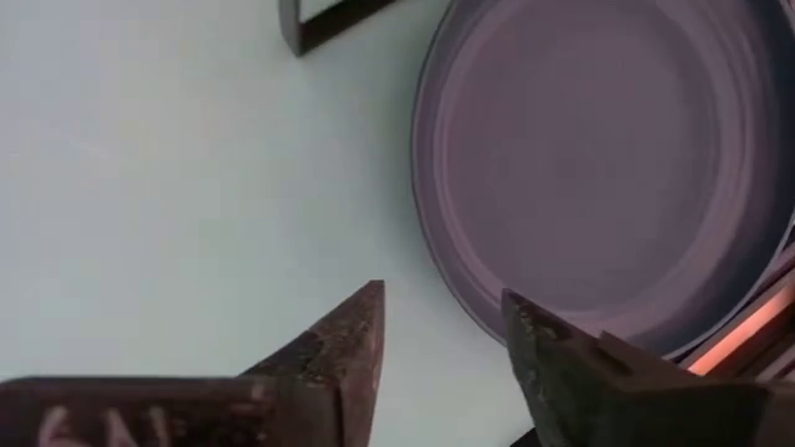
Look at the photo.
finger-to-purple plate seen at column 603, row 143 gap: 14.8 cm
